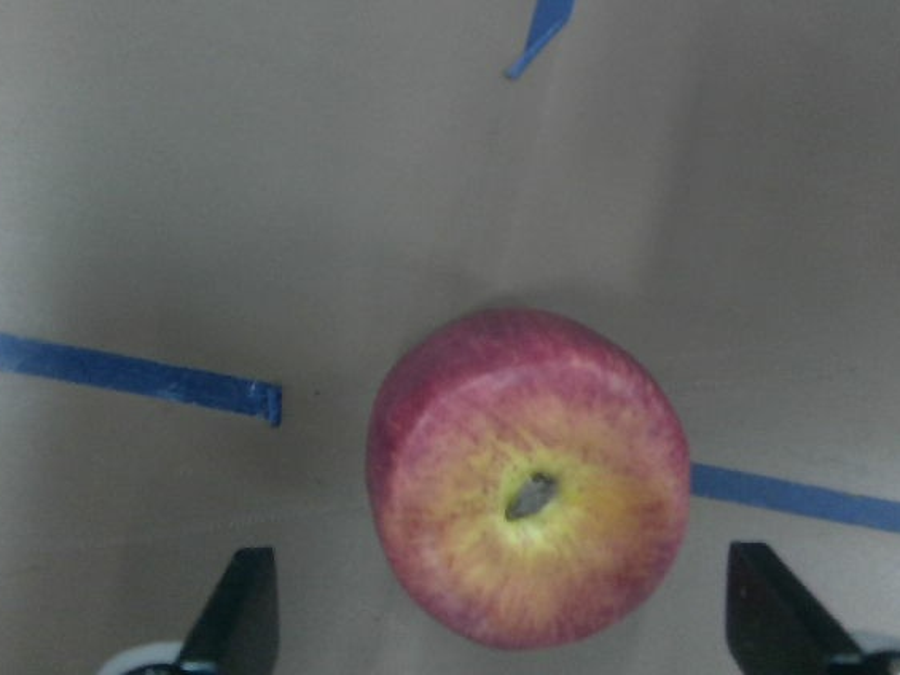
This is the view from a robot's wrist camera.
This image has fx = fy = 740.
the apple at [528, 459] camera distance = 15 centimetres
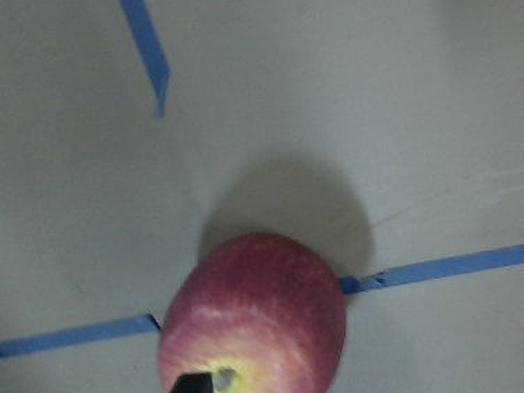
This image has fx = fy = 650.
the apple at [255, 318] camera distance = 24 centimetres
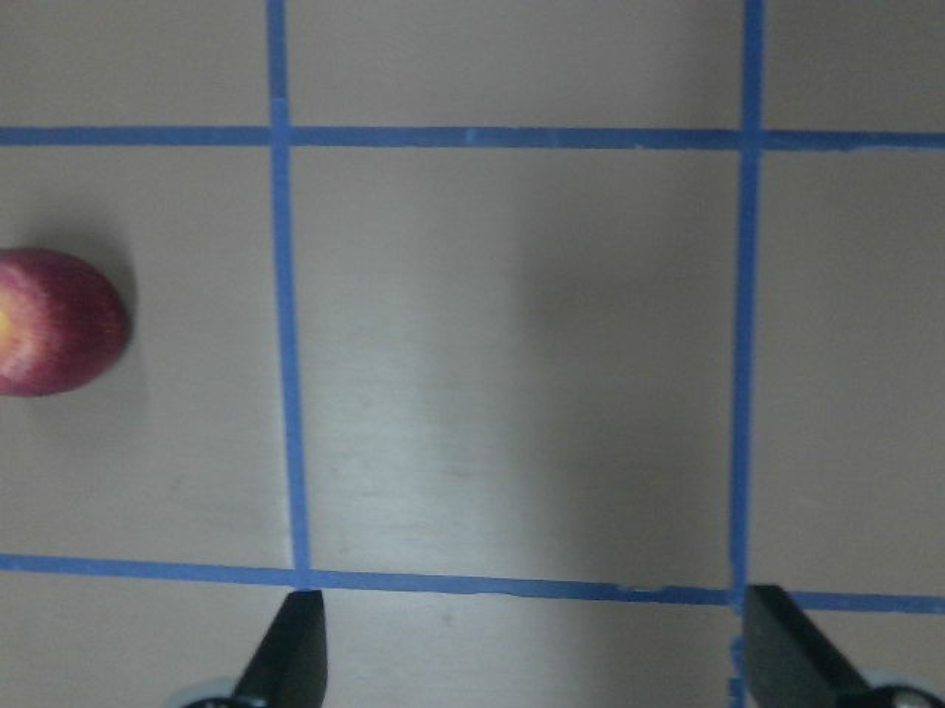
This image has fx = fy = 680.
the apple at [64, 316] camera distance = 33 centimetres
